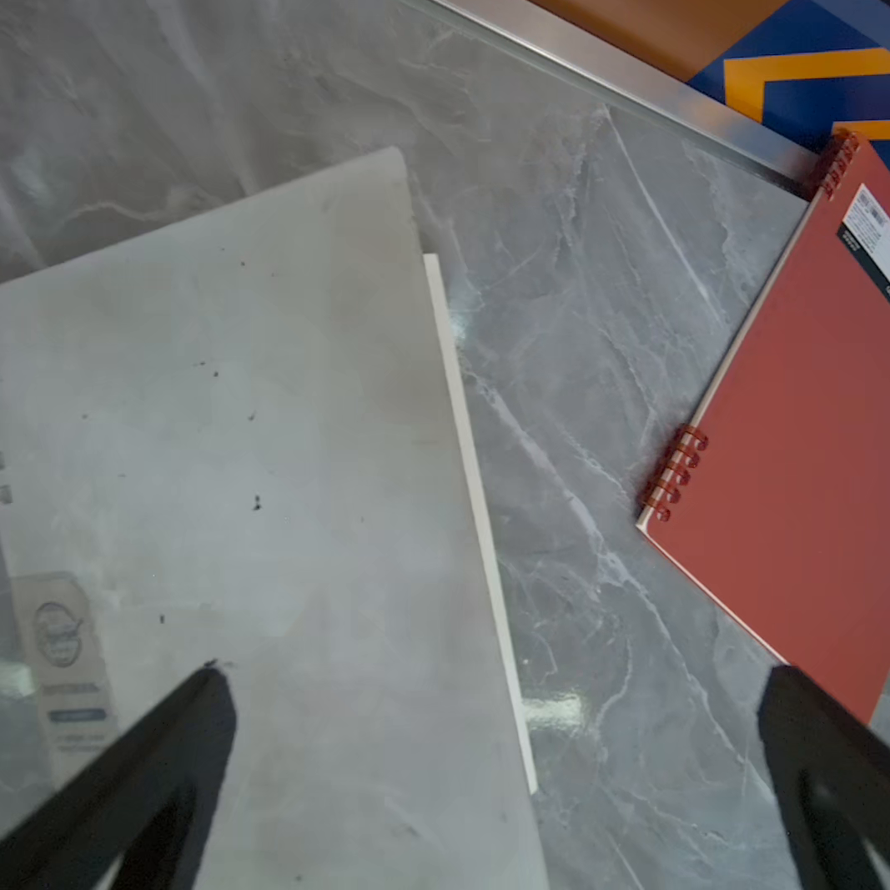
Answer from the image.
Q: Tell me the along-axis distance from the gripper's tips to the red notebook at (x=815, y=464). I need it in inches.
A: Close to 7.5 inches.
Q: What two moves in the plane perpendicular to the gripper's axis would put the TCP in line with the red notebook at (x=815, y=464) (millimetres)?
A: Move the gripper 172 millimetres right and 87 millimetres down.
